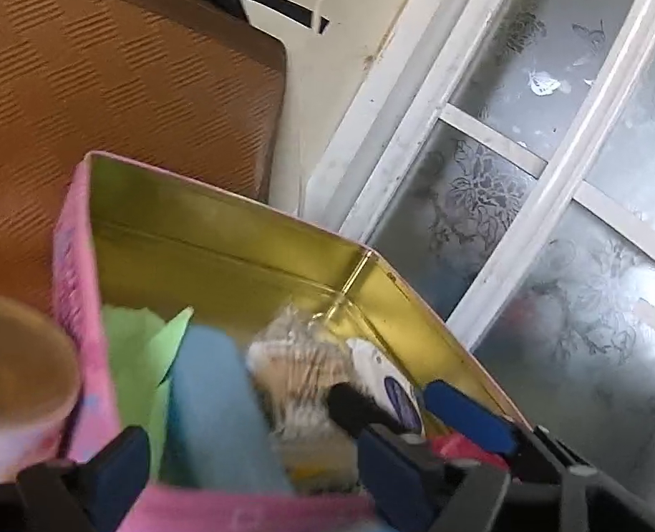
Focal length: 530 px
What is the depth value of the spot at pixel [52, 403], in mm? About 180 millimetres
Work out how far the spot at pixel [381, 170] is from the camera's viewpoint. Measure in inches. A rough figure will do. About 26 inches
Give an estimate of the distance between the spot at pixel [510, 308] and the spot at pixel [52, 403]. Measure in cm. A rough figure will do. About 47 centimetres
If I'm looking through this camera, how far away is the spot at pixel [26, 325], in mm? About 207 millimetres
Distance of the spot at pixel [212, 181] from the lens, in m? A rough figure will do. About 0.49 metres
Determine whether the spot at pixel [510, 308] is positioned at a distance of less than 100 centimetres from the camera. Yes
